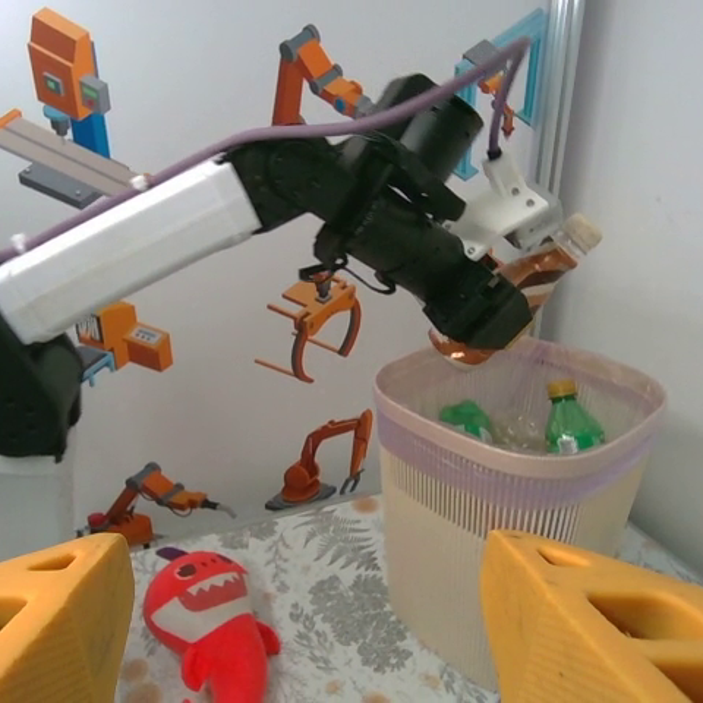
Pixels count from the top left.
| gripper lateral delta to the bin @ 522,500 | right: 18 centimeters |
| forward reach from the gripper tips to the bin @ 522,500 | 31 centimeters |
